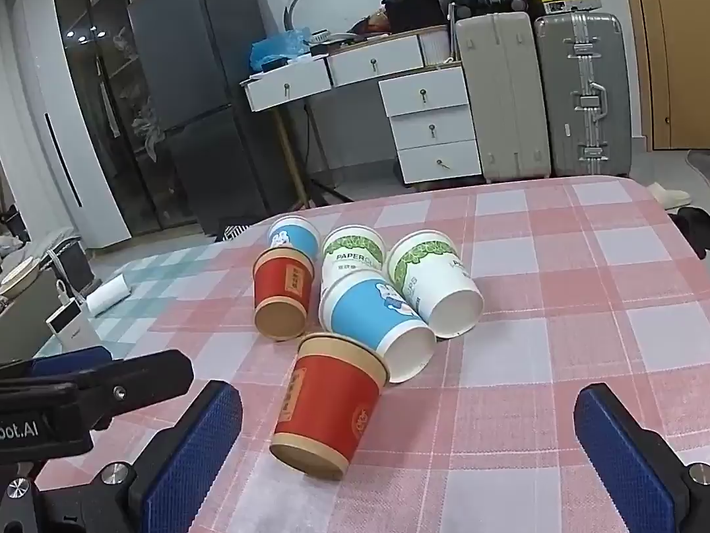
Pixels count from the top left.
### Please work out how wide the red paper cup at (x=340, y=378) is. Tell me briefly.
Approximately 5.8 centimetres.

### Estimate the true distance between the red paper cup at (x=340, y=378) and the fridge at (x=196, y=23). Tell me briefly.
My estimate is 194.9 centimetres.

